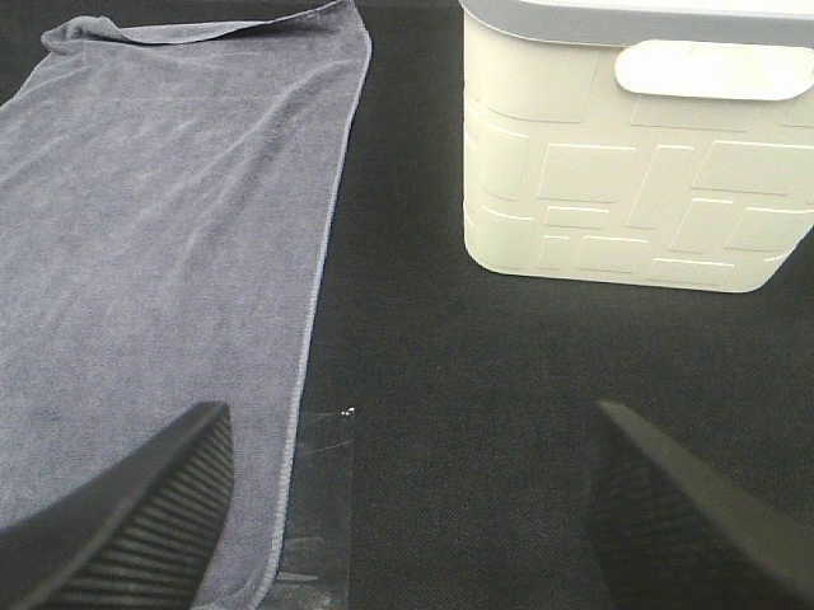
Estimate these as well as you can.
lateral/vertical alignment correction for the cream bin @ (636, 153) 5.0 in right, then 0.6 in up
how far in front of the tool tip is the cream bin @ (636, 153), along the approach approximately 9.4 in
